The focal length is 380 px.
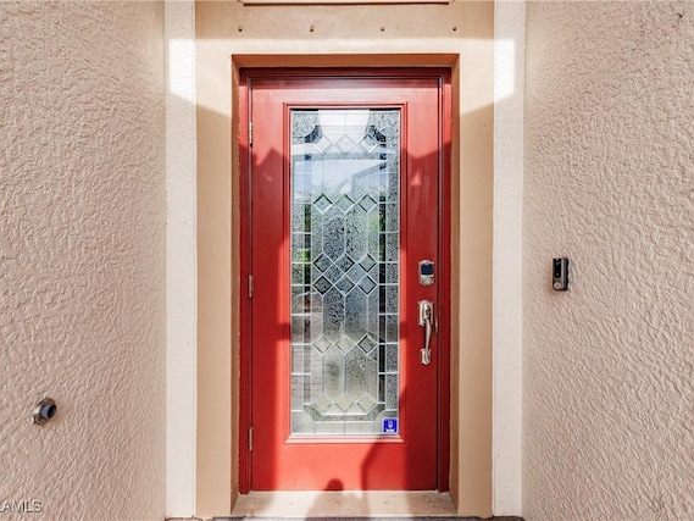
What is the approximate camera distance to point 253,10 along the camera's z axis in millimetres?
1586

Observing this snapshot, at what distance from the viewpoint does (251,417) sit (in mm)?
1734

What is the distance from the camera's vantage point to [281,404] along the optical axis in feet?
5.68

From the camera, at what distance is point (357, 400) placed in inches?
68.5

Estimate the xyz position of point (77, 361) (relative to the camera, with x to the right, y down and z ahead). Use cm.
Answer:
(-76, 29, 107)

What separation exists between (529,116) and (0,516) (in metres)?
2.03

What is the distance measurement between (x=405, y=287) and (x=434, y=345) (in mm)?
298

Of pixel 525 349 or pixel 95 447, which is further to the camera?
pixel 525 349

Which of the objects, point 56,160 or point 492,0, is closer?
point 56,160

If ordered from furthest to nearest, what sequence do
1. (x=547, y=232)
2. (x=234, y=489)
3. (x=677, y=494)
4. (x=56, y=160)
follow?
(x=234, y=489), (x=547, y=232), (x=56, y=160), (x=677, y=494)

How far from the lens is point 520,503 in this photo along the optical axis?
1.60m

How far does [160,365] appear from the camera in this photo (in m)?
1.55

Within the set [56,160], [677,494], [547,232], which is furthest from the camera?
[547,232]

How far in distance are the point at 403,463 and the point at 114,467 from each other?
1156 millimetres

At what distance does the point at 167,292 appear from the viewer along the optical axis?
160 centimetres

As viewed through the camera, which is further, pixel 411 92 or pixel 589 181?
pixel 411 92

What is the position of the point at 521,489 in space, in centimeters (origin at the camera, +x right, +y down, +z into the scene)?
(74, 97, 160)

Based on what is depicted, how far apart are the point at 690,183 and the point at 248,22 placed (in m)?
1.62

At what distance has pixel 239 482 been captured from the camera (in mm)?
1701

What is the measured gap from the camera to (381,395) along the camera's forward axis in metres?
1.74

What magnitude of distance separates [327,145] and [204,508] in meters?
1.64

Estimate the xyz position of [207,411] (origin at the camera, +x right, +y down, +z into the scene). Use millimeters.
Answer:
(-587, 639, 1604)

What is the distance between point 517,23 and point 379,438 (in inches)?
74.6
